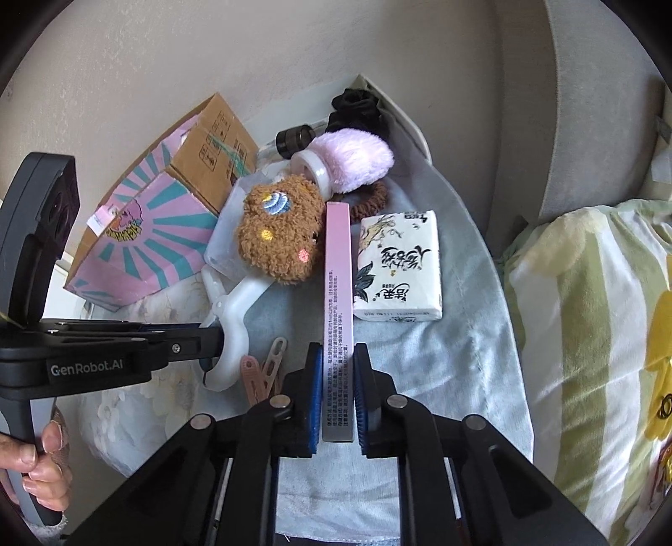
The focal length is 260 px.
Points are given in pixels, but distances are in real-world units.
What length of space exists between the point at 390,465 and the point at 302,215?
0.141 meters

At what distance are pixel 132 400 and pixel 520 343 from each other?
0.485 m

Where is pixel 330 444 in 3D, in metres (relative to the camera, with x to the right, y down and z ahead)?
(-0.003, 0.086, 0.121)

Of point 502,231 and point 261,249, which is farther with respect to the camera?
point 502,231

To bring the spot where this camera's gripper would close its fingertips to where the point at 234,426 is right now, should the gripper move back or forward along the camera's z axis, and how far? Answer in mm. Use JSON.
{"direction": "back", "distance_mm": 60}

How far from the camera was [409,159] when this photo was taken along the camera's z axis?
0.165 meters

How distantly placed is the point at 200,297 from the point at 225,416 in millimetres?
109

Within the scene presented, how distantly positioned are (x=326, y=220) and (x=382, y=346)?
7.6 cm

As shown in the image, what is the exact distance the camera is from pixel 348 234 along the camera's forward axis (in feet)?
0.452

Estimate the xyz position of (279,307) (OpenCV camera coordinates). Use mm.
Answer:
(-39, 15, 170)

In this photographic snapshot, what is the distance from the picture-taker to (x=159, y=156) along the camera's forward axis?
0.252 meters

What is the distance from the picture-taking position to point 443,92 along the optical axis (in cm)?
24.8

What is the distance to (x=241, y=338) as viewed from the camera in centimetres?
14.2

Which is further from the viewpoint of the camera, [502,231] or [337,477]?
[502,231]

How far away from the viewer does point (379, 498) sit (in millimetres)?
98

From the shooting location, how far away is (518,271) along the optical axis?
267 mm

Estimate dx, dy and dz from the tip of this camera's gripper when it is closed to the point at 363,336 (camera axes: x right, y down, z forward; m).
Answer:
(0.014, -0.008, 0.013)

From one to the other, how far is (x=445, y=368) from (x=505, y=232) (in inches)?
16.75

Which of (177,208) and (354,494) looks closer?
(354,494)

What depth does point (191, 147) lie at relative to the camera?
0.511 ft

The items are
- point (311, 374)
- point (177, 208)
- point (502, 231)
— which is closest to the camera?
point (311, 374)

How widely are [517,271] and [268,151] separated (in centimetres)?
34.8

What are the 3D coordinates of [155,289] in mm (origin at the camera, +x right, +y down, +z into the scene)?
(-207, 5, 242)

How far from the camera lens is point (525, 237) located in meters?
0.337

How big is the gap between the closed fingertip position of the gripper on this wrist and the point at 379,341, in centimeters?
2.5

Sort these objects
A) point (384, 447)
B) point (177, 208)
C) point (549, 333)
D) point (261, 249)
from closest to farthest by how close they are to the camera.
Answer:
point (384, 447), point (261, 249), point (177, 208), point (549, 333)

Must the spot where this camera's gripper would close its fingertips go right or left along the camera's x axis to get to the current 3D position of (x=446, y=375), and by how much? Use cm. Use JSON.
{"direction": "right", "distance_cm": 5.4}
